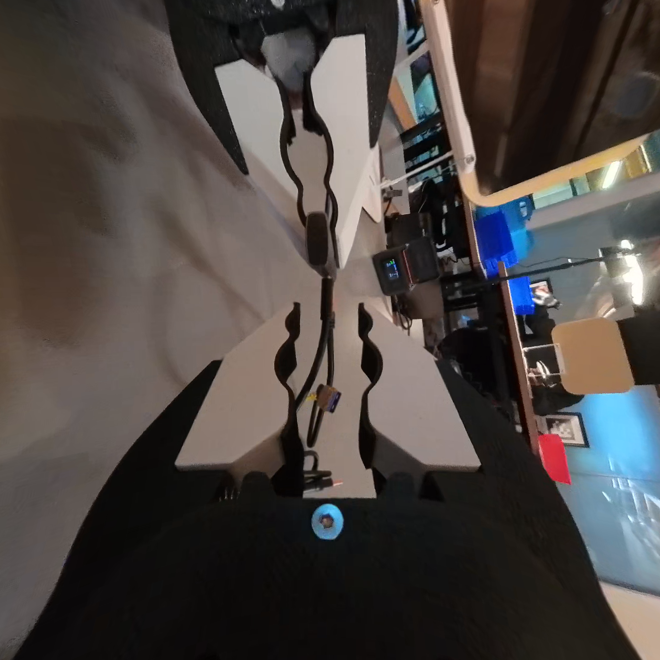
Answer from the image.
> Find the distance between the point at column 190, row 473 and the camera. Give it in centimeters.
6.2 cm, roughly.
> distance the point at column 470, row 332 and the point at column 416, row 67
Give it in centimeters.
250.2 cm or so.
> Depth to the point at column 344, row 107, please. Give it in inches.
The point at column 344, row 107 sits about 4.9 in away.
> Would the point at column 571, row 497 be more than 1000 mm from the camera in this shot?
Yep
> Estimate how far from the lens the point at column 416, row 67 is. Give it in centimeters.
About 252.4 cm from the camera.
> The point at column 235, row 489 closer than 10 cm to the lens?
Yep
